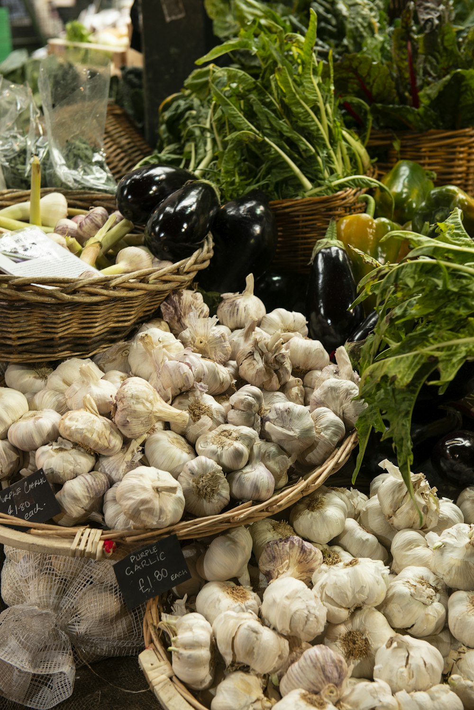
### which of the small chalkboard sign @ (151,571) and the glossy black aubergine @ (331,294) does the camera see from farther away
The glossy black aubergine sits farther back.

### check: width of the aubergine @ (241,243) < 40 mm? (Y/N)
N

### Across, is the white garlic bulb @ (408,664) bigger than 100 mm? (Y/N)
N

### Length of the garlic papery skin @ (351,587) (longest side)? A rough figure will do.
Roughly 71 mm at its longest.

### So which is further, the garlic papery skin @ (351,587) or the aubergine @ (241,243)?
The more distant is the aubergine.

